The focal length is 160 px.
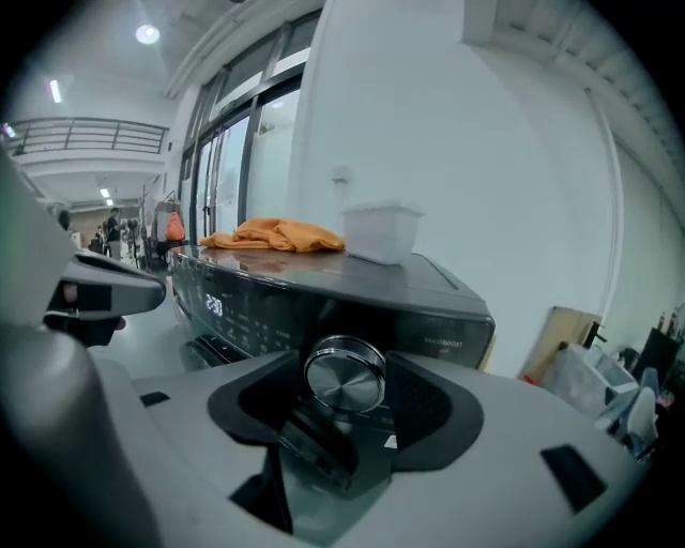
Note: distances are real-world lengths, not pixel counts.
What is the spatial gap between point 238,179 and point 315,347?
88.03 inches

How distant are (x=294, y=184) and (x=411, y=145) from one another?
0.726 meters

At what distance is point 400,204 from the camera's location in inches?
8.15

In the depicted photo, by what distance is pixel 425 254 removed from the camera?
763 mm

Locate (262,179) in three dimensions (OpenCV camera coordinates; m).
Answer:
(-0.818, -0.971, 1.445)

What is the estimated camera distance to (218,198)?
181.4 cm

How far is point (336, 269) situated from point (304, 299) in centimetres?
7.5

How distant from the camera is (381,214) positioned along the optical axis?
230 mm

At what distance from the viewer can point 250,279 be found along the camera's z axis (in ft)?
0.462

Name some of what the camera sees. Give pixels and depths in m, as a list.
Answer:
- round silver metal dial (346, 380): 0.102 m

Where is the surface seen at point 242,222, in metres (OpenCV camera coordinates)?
(-1.143, -0.585, 1.650)

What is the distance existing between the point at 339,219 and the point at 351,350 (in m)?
0.880

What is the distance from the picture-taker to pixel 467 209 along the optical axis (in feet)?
2.090

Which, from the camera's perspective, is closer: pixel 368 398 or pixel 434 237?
pixel 368 398

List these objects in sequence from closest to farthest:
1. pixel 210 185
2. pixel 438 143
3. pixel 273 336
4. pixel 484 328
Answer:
pixel 484 328
pixel 273 336
pixel 438 143
pixel 210 185

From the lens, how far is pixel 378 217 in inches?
9.31

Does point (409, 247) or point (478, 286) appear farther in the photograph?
point (478, 286)

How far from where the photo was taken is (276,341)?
0.139m
